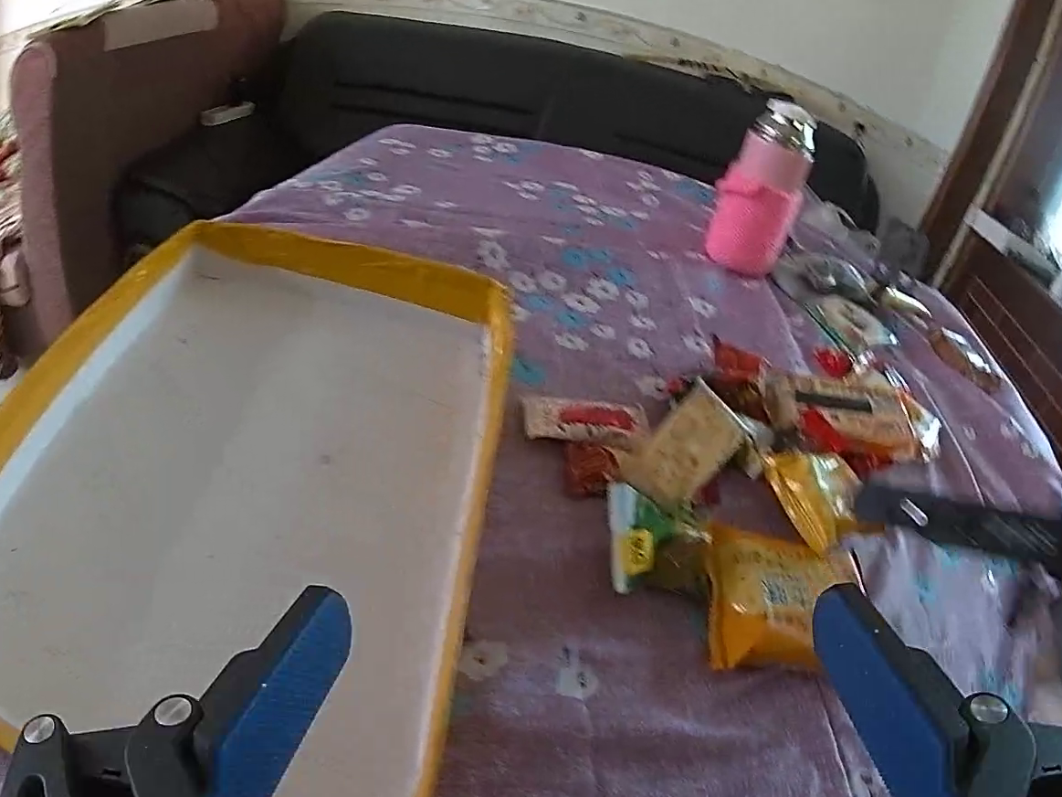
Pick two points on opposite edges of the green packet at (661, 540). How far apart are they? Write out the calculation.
Actual size ≈ 4.3 cm
Edge pixels: (611, 539), (709, 541)
Apparent size = sqrt((709 - 611)^2 + (541 - 539)^2) = 98 px
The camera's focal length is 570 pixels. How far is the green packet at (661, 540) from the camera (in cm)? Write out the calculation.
Depth = focal length * actual size / apparent size = 570 * 4.3 / 98 = 25.0 cm
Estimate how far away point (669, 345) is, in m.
0.414
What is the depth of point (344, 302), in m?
0.332
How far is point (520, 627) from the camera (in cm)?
22.1
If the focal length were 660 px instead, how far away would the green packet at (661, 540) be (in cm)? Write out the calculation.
Depth = focal length * actual size / apparent size = 660 * 4.3 / 98 = 29.0 cm
